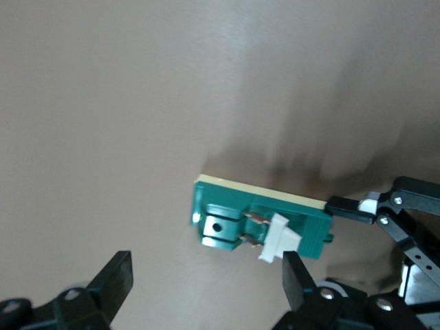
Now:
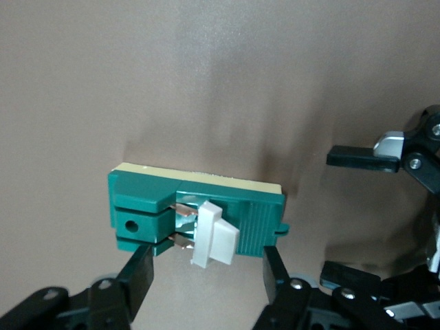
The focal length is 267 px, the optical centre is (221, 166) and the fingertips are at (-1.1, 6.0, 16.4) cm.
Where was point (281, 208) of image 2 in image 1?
[330, 222]
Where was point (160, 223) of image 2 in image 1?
[238, 226]
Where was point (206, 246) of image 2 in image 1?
[274, 246]
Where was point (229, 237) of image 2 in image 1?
[293, 242]
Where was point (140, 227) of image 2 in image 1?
[223, 228]
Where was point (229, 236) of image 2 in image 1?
[293, 241]
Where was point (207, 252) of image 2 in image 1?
[274, 251]
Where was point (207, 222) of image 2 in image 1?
[277, 229]
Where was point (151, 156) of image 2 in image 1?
[225, 171]
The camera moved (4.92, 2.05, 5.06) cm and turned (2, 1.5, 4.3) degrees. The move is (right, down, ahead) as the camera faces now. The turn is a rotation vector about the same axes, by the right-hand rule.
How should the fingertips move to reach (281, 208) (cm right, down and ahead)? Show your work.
Match in image 1: (330, 222)
Lens distortion: small
Corrected for the turn = (330, 222) rotated by (-2, -1.5, -4.3) degrees = (327, 223)
Parallax in x = 327 - 281 = 46 px
Pixels from centre = 327 - 221 = 106 px
Depth = (focal length * move right - pixels from centre * move ahead) / parallax = (267 * 4.92 - 106 * 5.06) / 46 = (1313.64 - 536.36) / 46 = 777.28 / 46 = 16.9 cm
Right of the camera = (x - centre x) * depth / focal length = (281 - 221) * 16.9 / 267 = 3.8 cm
Down from the camera = (y - centre y) * depth / focal length = (208 - 166) * 16.9 / 267 = 2.7 cm
From the fingertips = (right, down, depth) - fingertips = (3.8, 2.7, 16.9) - (-1.1, 6.0, 16.4) = (4.9, -3.3, 0.5) cm
Between the fingers? no
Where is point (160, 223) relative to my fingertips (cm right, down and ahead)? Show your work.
Match in image 1: (238, 226)
Lens distortion: small
Corrected for the turn = (238, 226) rotated by (-2, -1.5, -4.3) degrees = (236, 235)
Parallax in x = 236 - 160 = 76 px
Pixels from centre = 236 - 221 = 15 px
Depth = (focal length * move right - pixels from centre * move ahead) / parallax = (267 * 4.92 - 15 * 5.06) / 76 = (1313.64 - 75.9) / 76 = 1237.74 / 76 = 16.3 cm
Right of the camera = (x - centre x) * depth / focal length = (160 - 221) * 16.3 / 267 = -3.7 cm
Down from the camera = (y - centre y) * depth / focal length = (223 - 166) * 16.3 / 267 = 3.5 cm
From the fingertips = (right, down, depth) - fingertips = (-3.7, 3.5, 16.3) - (-1.1, 6.0, 16.4) = (-2.6, -2.5, -0.1) cm
Between the fingers? no
